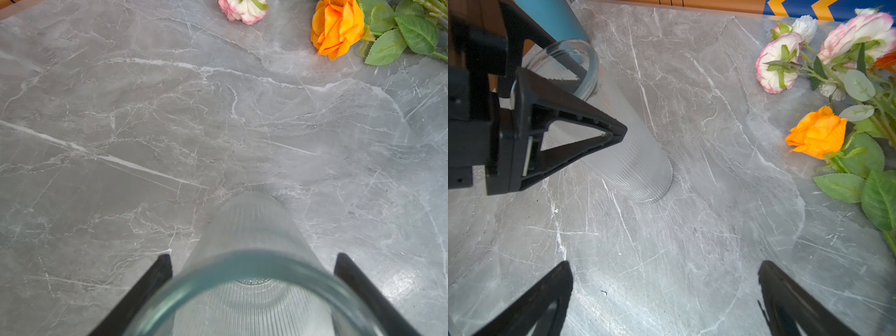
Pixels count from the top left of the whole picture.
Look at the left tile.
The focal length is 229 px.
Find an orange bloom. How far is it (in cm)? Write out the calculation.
Position in the image: (338, 25)
Edge pixels: (312, 27), (364, 26)
Size in pixels = sqrt((364 - 312)^2 + (27 - 26)^2) = 52 px
Physical size ≈ 5.9 cm
Distance from the camera = focal length * physical size / size in pixels = 229 * 5.9 / 52 = 26.0 cm
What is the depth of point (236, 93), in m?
0.279
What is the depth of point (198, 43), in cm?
29.5
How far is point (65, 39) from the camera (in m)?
0.298
